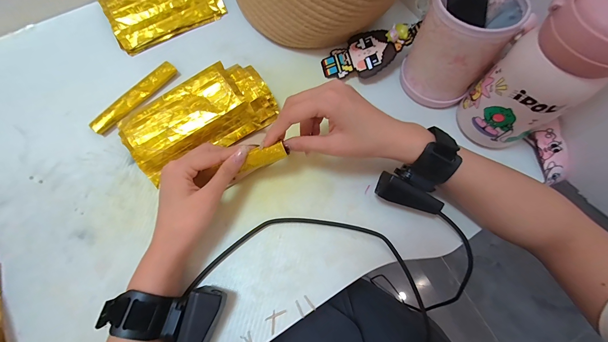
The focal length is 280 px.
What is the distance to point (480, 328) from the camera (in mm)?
984

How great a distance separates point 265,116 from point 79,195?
9.68 inches

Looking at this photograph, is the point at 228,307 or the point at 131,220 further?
the point at 131,220

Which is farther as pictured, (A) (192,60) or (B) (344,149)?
(A) (192,60)

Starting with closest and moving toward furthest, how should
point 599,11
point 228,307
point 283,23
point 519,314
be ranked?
1. point 599,11
2. point 228,307
3. point 283,23
4. point 519,314

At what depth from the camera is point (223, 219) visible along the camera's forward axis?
0.327 meters

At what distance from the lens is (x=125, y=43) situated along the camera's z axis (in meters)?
0.405

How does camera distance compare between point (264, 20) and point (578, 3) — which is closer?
point (578, 3)

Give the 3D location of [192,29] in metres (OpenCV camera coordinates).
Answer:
(-0.172, -0.218, 0.425)

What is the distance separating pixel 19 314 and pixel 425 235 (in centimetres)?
45.2

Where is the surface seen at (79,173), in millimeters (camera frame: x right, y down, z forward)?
(-282, 3, 347)

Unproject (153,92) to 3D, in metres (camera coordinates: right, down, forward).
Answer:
(-0.207, -0.108, 0.380)

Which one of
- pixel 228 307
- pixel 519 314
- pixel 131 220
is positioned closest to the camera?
pixel 228 307

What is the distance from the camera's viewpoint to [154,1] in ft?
1.359

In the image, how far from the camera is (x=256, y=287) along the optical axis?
30.4cm

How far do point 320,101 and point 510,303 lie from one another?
117.5cm

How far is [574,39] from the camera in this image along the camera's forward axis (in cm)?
22.1

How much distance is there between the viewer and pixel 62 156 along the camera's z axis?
354 millimetres

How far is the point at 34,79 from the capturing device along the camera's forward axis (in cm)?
39.3

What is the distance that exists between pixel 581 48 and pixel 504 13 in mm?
128

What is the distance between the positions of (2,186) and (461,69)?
1.847 feet

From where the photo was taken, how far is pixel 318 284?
0.995 ft

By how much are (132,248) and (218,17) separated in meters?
0.362
